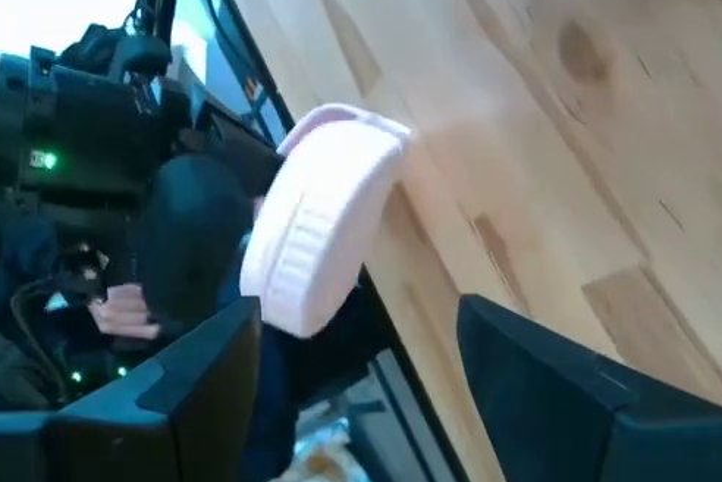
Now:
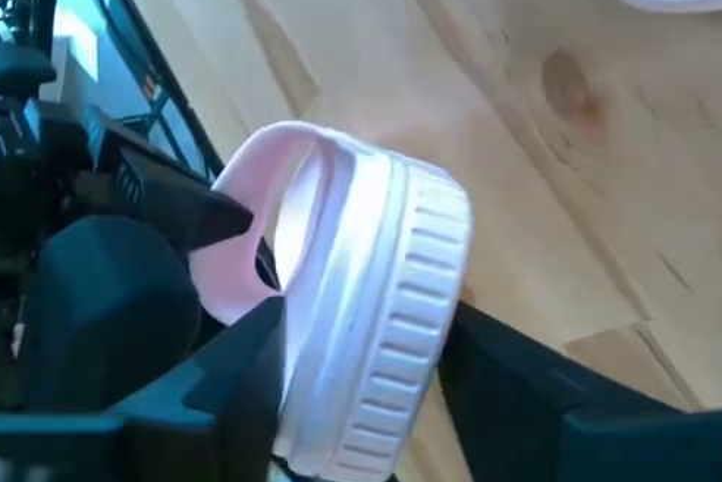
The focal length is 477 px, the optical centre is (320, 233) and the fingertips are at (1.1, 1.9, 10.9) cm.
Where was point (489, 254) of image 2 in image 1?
[518, 209]
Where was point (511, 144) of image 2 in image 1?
[535, 108]
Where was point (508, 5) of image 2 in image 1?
out of view
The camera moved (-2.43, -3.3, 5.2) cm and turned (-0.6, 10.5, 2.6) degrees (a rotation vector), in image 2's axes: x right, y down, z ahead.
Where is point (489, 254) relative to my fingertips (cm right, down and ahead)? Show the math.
Same point in image 1: (518, 209)
Lens distortion: small
Corrected for the turn = (518, 209) rotated by (0.6, -10.5, -2.6) degrees = (421, 199)
Disparity in x = 421 - 489 = -68 px
Pixels from centre = 421 - 320 = 101 px
Depth = (focal length × move right - pixels from centre × move ahead) / disparity = (477 × (-2.43) - 101 × 5.2) / (-68) = (-1159.11 - 525.2) / (-68) = -1684.31 / (-68) = 24.8 cm
Right of the camera = (x - centre x) × depth / focal length = (489 - 320) × 24.8 / 477 = 8.8 cm
Down from the camera = (y - centre y) × depth / focal length = (254 - 233) × 24.8 / 477 = 1.1 cm
Offset = (right, down, depth) - fingertips = (8.8, 1.1, 24.8) - (1.1, 1.9, 10.9) = (7.7, -0.8, 13.9) cm
Is that point where the fingertips would close? no
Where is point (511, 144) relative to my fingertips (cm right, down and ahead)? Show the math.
Same point in image 1: (535, 108)
Lens distortion: small
Corrected for the turn = (535, 108) rotated by (0.6, -10.5, -2.6) degrees = (432, 103)
Disparity in x = 432 - 511 = -79 px
Pixels from centre = 432 - 320 = 112 px
Depth = (focal length × move right - pixels from centre × move ahead) / disparity = (477 × (-2.43) - 112 × 5.2) / (-79) = (-1159.11 - 582.4) / (-79) = -1741.51 / (-79) = 22.0 cm
Right of the camera = (x - centre x) × depth / focal length = (511 - 320) × 22.0 / 477 = 8.8 cm
Down from the camera = (y - centre y) × depth / focal length = (144 - 233) × 22.0 / 477 = -4.1 cm
Offset = (right, down, depth) - fingertips = (8.8, -4.1, 22.0) - (1.1, 1.9, 10.9) = (7.7, -6.0, 11.1) cm
Is that point where the fingertips would close? no
